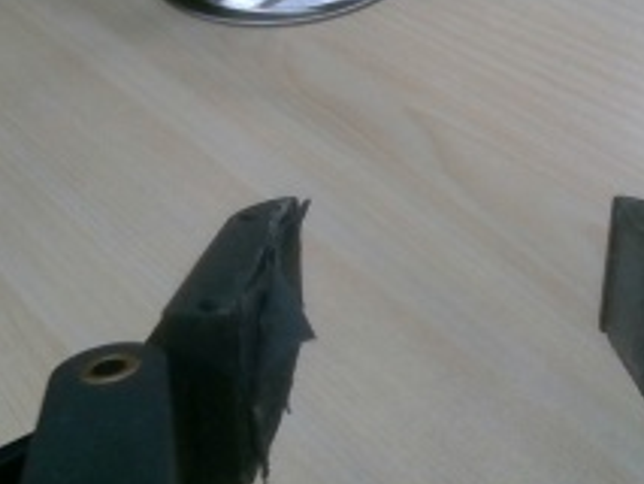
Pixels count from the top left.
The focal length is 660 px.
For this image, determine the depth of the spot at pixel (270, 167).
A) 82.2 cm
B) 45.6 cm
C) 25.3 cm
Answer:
C
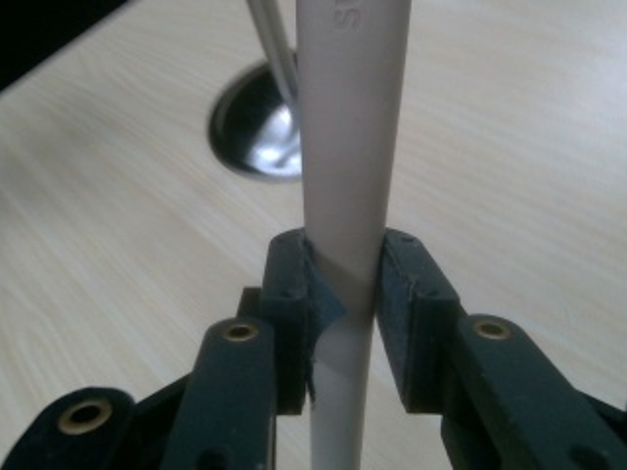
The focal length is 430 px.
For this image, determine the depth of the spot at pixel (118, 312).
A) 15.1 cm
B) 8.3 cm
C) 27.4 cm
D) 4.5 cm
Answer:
C
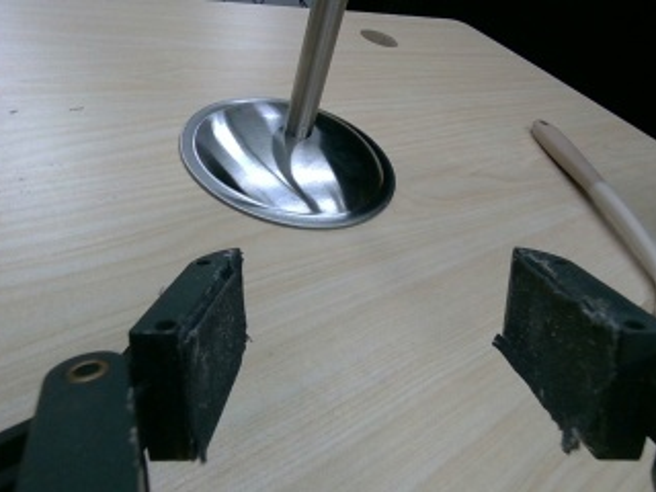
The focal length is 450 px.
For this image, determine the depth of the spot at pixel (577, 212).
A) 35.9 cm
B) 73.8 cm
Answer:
A
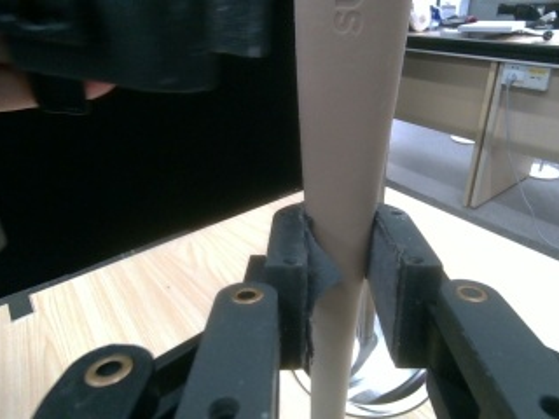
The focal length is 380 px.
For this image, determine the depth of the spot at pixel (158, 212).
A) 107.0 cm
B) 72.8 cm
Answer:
B
